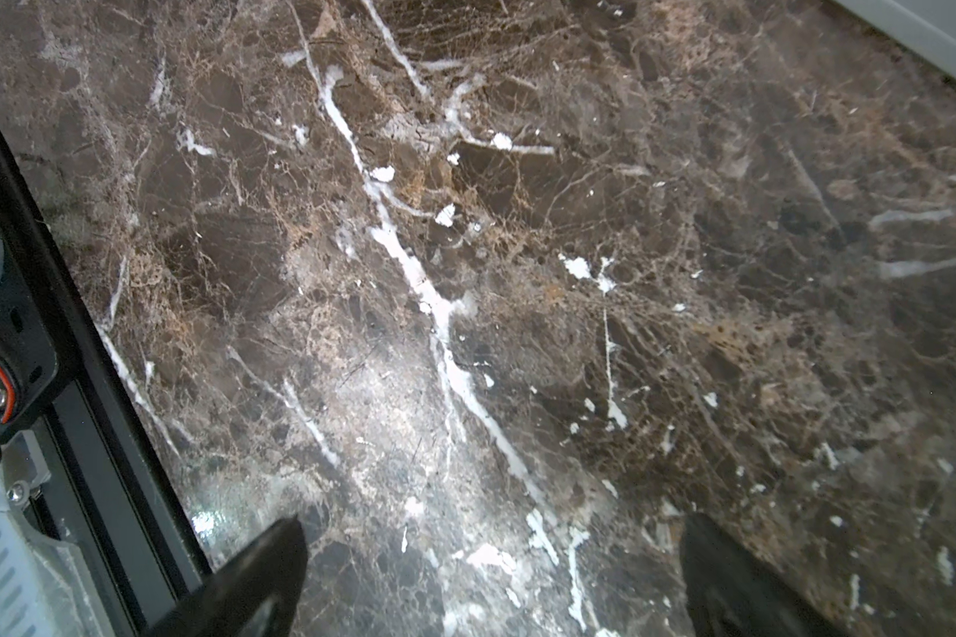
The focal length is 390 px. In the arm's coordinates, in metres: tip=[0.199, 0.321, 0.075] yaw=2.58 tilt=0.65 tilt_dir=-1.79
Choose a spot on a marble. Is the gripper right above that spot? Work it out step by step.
Marble: pixel (532, 262)
Going straight down, the gripper lands at: (527, 471)
Offset right in the picture ≈ 0.004 m
Offset up in the picture ≈ 0.080 m
Picture right, in the arm's axes = (cos(yaw), sin(yaw)) = (cos(2.58), sin(2.58)) = (-0.846, 0.533)
Picture up, in the arm's axes = (-sin(yaw), cos(yaw)) = (-0.533, -0.846)
Move = offset right × picture right + offset up × picture up = 0.004 × (-0.846, 0.533) + 0.080 × (-0.533, -0.846) = (-0.046, -0.066) m
Target = tip + move = (0.199, 0.321) + (-0.046, -0.066) = (0.153, 0.255) m
Distance to move = √((-0.046)² + (-0.066)²) = 0.080 m
Lined up (within 0.02 m)? 0.080 ≥ 0.02, so no
